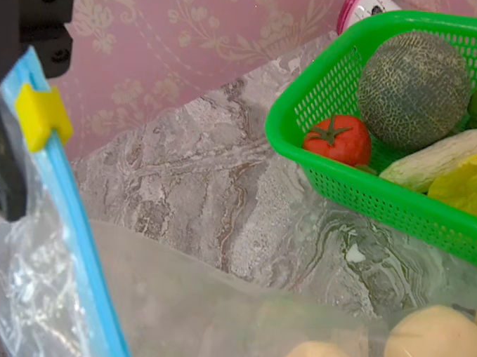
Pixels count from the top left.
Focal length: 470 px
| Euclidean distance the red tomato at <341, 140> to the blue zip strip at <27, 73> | 16 in |
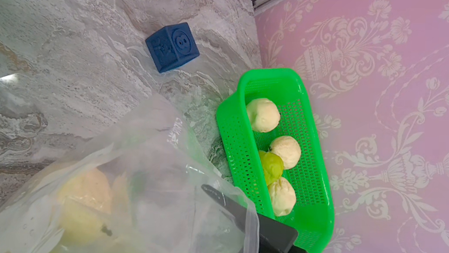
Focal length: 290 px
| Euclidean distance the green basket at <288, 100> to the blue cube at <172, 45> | 13 in |
